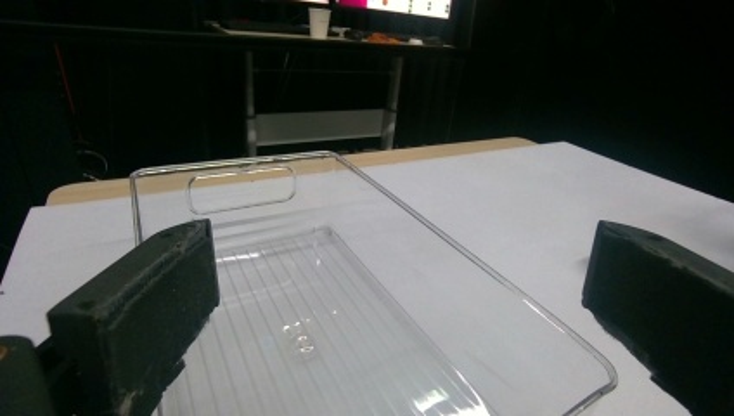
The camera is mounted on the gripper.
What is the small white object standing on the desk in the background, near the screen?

It is a white cup.

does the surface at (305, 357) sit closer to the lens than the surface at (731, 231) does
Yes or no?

yes

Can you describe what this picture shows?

Two black gripper fingers frame a see-through plastic container on a white-covered table, with a dark desk and a lit screen in the background.

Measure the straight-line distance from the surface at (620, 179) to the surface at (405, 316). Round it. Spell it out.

fifty centimetres

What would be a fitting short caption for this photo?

Clear plastic bin between gripper fingers

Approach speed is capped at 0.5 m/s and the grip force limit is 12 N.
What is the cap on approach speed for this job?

0.5 m/s

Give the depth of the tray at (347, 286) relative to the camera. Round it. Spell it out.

thirty centimetres

